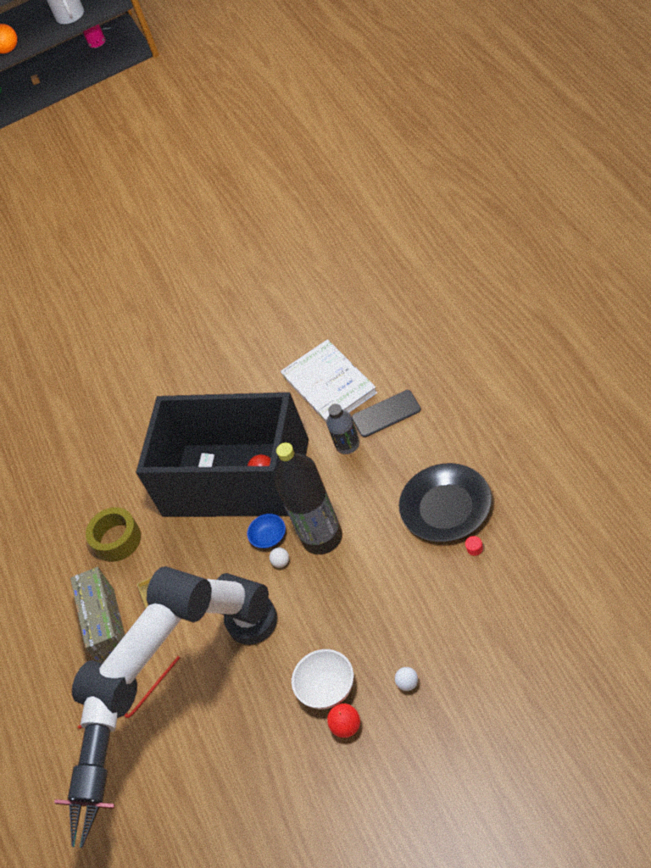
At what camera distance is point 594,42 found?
332.9 cm

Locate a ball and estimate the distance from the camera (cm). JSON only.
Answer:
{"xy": [406, 679], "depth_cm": 231.4}

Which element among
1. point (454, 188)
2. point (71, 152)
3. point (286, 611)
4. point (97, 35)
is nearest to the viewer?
point (286, 611)

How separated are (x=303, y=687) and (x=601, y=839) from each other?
0.610 m

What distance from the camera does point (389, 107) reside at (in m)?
3.362

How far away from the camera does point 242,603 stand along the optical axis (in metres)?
2.381

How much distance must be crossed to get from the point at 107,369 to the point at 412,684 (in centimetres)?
116.0

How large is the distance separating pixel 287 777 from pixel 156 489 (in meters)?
0.673

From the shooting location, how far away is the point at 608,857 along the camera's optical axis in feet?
6.839

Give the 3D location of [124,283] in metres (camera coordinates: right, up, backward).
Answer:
(-0.511, 0.382, -3.186)

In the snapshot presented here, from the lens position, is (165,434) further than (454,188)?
No

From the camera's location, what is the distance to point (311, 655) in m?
2.388

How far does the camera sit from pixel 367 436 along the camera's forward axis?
2716 millimetres

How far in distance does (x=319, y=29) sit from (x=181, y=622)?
1.924 m

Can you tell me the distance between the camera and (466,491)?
2.574 meters

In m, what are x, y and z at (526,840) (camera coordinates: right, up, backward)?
(0.342, -0.690, -2.131)

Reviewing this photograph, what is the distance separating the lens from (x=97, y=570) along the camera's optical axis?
2.552 metres

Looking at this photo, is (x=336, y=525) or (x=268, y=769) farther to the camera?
(x=336, y=525)

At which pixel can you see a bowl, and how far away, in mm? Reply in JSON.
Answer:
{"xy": [266, 531], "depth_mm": 2628}
